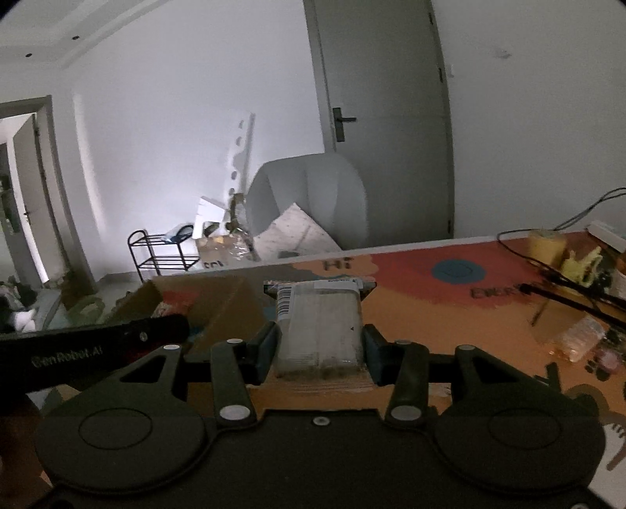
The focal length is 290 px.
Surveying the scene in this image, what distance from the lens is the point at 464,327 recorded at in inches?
13.19

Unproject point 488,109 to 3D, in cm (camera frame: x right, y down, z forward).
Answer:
(83.6, -74.3, 116.0)

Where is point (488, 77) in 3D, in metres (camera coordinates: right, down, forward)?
(0.813, -0.879, 1.057)

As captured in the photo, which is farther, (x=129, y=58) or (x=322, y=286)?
(x=129, y=58)

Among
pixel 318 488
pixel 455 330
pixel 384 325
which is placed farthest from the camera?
pixel 384 325

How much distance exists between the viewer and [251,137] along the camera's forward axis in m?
1.830

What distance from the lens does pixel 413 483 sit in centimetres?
3.6

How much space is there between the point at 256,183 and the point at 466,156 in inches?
50.51

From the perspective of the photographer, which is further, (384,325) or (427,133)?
(427,133)

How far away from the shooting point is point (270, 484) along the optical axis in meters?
0.037

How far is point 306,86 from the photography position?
169.0 cm

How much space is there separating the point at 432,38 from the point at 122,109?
94.06 inches

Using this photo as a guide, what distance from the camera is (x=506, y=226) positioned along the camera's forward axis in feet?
4.008

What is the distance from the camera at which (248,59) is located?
160.9 cm

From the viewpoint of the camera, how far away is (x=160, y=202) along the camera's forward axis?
2.034 m

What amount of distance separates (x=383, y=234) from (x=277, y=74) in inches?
52.97

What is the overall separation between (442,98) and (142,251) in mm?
2629

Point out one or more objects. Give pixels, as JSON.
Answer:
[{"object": "clear snack pack", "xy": [319, 325]}]
